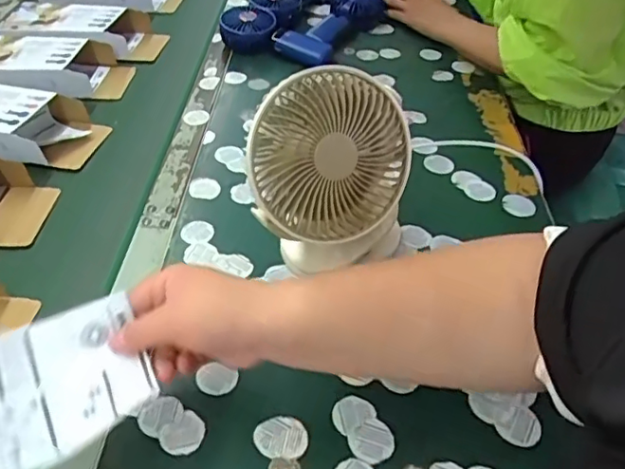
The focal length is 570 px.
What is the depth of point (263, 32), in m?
0.845
